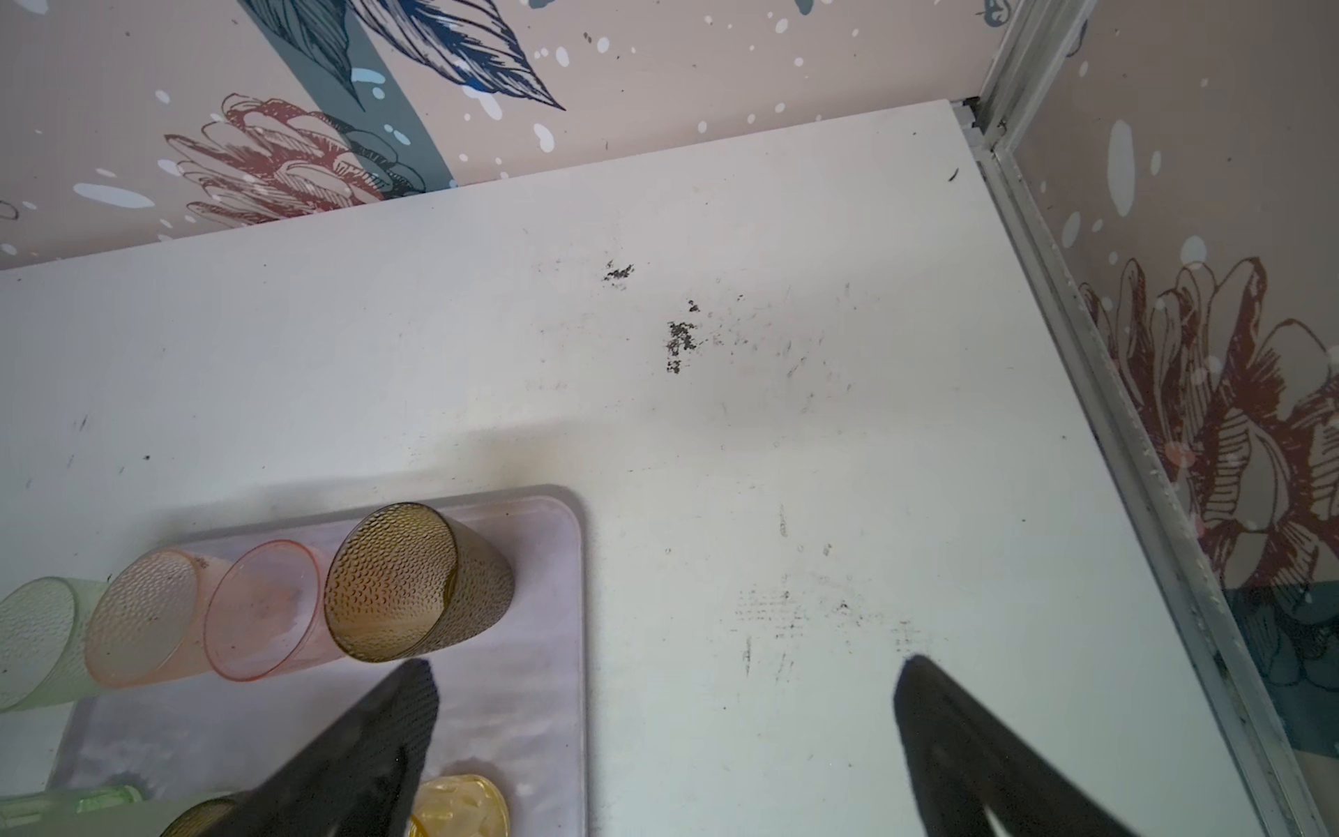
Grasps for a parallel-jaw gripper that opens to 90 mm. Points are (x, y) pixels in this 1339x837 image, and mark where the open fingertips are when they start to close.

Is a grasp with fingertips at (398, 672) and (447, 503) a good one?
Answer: Yes

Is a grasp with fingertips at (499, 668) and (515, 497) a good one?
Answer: No

